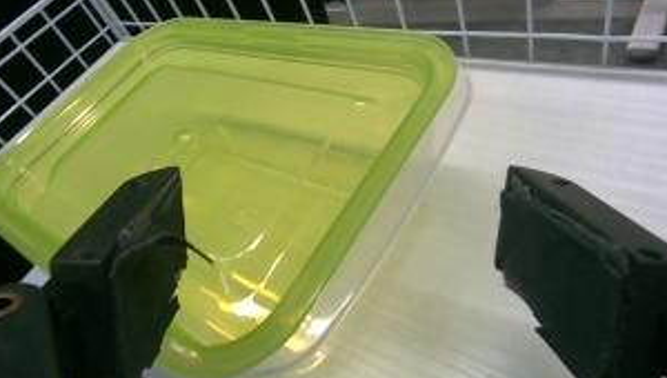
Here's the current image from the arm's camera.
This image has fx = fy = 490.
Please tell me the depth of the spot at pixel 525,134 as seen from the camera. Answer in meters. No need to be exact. 0.17 meters
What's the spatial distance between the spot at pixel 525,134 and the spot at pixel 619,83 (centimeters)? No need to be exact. 4 centimeters
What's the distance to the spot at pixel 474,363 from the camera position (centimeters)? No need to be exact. 13 centimeters
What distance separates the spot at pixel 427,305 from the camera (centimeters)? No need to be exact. 14 centimeters
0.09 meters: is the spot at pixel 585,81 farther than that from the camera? yep
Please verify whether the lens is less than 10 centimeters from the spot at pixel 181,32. nope
